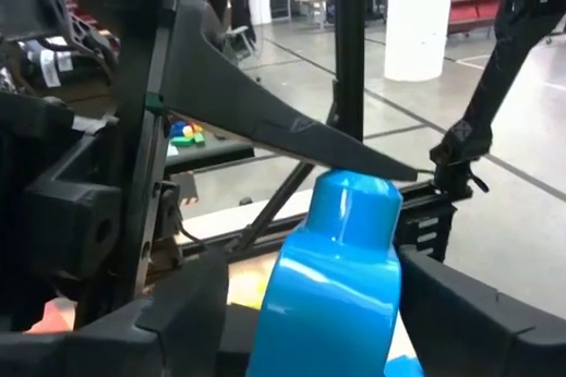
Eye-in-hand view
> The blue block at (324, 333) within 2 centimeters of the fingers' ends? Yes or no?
no
